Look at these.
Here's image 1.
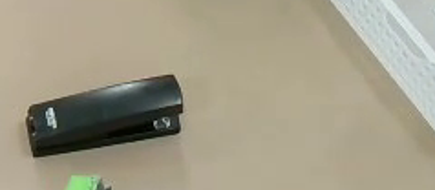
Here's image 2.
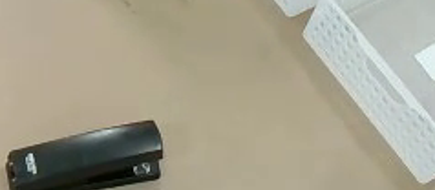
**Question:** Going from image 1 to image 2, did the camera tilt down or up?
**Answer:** Up

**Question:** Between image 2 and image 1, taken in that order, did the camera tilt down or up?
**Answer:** Down

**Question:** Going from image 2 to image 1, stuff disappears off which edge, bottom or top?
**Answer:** Top

